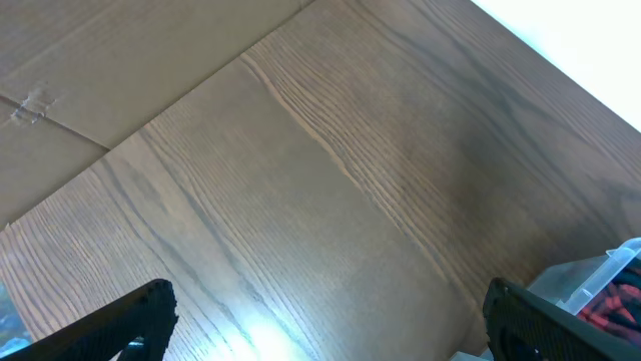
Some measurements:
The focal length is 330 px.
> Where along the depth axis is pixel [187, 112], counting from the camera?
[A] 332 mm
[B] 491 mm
[B] 491 mm
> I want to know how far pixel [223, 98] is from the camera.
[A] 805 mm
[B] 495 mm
[B] 495 mm
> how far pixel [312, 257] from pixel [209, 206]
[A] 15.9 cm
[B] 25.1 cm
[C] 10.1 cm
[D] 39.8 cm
[A] 15.9 cm
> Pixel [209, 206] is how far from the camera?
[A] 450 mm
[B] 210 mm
[A] 450 mm
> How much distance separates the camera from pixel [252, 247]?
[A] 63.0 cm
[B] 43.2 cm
[B] 43.2 cm
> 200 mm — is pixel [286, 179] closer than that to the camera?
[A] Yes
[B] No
[B] No
